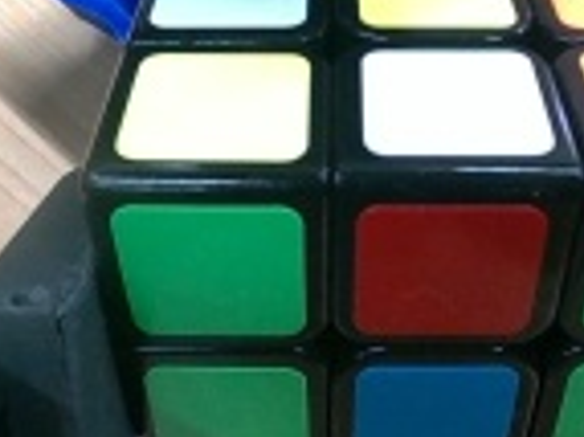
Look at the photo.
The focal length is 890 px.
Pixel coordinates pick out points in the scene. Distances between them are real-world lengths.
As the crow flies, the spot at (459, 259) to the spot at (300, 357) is 1.7 cm.
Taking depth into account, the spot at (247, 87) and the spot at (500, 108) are 2.1 cm apart.
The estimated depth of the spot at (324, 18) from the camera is 7.8 cm.
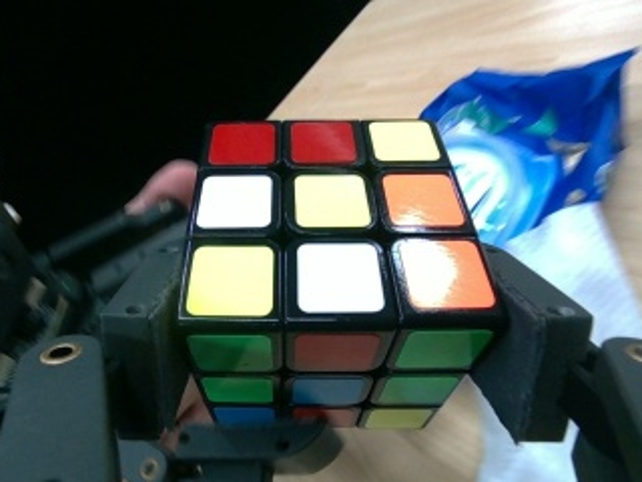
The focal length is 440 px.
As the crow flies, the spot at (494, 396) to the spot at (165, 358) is 5.8 cm.
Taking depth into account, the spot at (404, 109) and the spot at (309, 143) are 30.5 cm apart.
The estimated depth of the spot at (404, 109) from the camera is 37.6 cm.
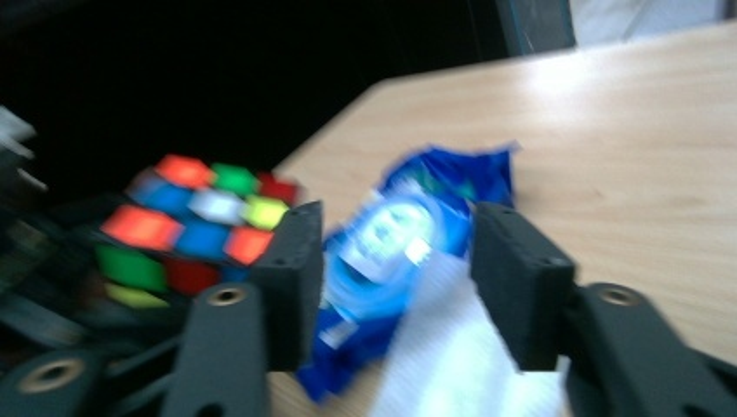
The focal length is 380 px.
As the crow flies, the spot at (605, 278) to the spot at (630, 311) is 16.8 cm.
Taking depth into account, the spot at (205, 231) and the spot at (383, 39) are 145.0 cm apart.
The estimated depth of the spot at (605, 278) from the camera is 20.3 cm.
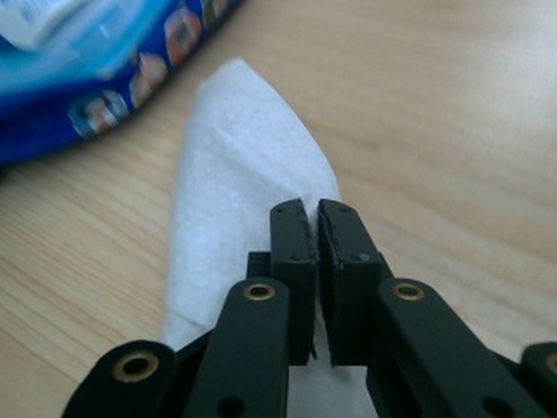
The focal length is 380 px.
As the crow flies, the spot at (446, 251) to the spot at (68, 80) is 14.2 cm.
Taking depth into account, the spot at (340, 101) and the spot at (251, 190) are 6.4 cm apart.
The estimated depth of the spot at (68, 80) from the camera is 13.3 cm.
